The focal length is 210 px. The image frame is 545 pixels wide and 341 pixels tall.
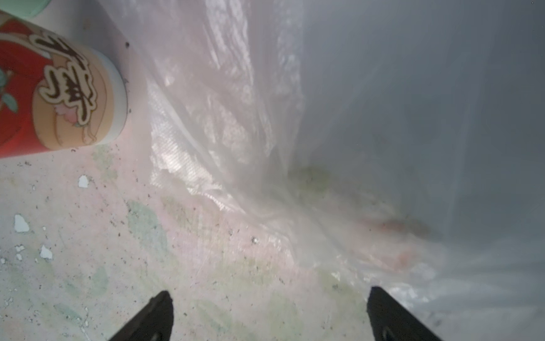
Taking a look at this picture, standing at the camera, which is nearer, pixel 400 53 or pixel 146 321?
pixel 146 321

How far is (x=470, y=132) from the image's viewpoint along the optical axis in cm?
10.6

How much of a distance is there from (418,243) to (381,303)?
53 mm

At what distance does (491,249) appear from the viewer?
0.366 ft

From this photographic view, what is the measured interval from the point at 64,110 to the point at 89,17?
0.073m

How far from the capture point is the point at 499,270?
0.368ft

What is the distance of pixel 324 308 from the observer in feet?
0.450

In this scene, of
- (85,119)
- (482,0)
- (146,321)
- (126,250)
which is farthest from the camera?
(126,250)

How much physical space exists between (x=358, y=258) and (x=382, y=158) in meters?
0.057

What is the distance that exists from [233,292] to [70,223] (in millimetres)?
158

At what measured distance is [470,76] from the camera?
102 mm

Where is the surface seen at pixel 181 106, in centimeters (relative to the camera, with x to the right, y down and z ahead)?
(-5.9, -3.9, 13.6)

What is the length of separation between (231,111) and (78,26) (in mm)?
125

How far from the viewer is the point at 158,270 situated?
0.164 metres

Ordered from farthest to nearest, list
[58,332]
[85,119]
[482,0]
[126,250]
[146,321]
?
[58,332]
[126,250]
[85,119]
[482,0]
[146,321]

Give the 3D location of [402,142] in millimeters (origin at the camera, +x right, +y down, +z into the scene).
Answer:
(68, -13, 112)

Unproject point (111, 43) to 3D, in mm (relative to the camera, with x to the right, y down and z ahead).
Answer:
(-109, -80, 140)

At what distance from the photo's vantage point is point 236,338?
0.158m

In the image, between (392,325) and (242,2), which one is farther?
(242,2)

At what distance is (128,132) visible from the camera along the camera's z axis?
148 mm

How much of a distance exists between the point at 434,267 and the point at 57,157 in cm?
28.0

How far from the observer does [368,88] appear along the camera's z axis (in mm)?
112

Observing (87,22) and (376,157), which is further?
(87,22)
